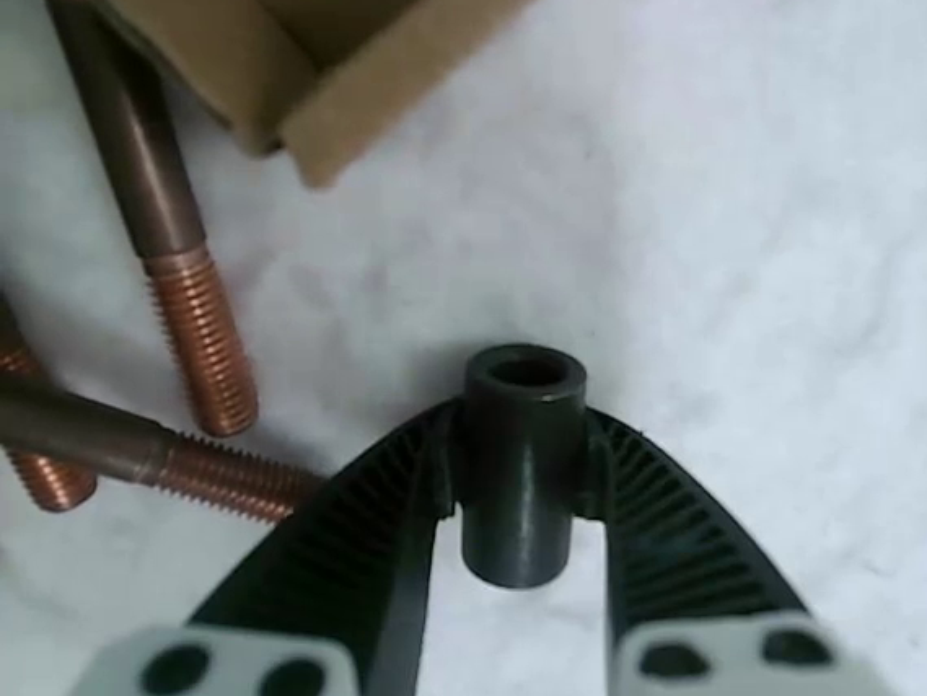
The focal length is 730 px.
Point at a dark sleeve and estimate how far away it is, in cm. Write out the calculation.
Position in the image: (522, 466)
Edges: (521, 588), (528, 345)
Size in pixels = sqrt((528 - 521)**2 + (588 - 345)**2) = 243 px
Real size ~ 3.9 cm
Distance from the camera = focal length * real size / size in pixels = 730 * 3.9 / 243 = 11.7 cm
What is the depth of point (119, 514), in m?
0.123
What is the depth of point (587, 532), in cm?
13.3
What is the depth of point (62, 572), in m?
0.126
